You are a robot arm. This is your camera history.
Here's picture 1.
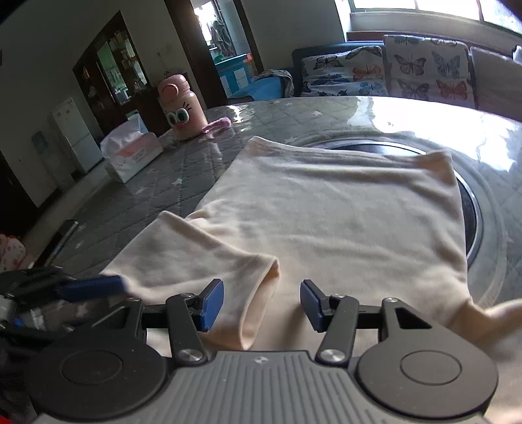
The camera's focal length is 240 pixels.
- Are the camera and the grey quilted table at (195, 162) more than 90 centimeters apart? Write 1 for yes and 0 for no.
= 0
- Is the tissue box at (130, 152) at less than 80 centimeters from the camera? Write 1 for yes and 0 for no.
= 1
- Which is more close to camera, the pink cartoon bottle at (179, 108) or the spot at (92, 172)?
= pink cartoon bottle at (179, 108)
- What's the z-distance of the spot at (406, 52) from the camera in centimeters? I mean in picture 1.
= 105.4
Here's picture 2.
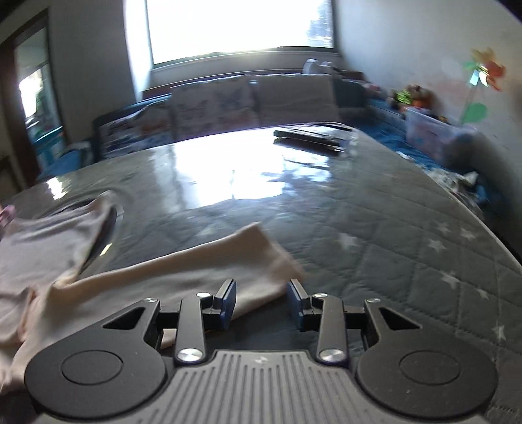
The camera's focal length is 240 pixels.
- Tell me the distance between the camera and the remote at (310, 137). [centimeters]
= 43.0
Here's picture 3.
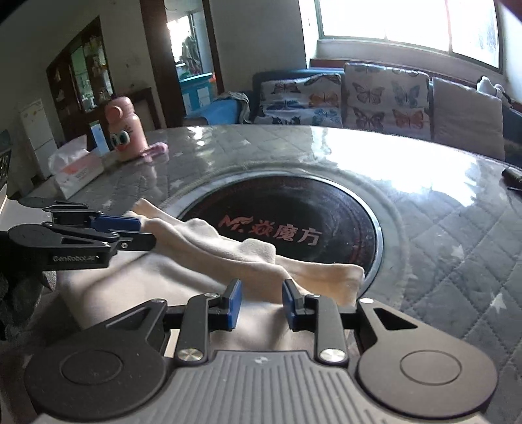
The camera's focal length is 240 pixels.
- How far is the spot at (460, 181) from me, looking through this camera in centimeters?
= 28.5
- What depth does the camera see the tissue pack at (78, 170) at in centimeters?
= 41.9
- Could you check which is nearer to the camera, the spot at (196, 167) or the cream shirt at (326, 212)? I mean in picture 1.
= cream shirt at (326, 212)
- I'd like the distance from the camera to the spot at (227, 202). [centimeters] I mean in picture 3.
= 31.0
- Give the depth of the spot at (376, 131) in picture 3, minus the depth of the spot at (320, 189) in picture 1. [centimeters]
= 114.3
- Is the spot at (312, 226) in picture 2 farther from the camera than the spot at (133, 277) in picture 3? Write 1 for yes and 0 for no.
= 1
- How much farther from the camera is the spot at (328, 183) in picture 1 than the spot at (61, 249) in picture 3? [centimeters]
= 13.5
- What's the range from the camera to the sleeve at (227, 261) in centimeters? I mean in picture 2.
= 20.5
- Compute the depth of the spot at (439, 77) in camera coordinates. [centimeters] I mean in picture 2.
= 104.0
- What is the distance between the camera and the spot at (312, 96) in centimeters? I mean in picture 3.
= 150.4
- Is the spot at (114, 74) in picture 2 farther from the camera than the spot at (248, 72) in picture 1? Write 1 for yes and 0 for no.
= 0
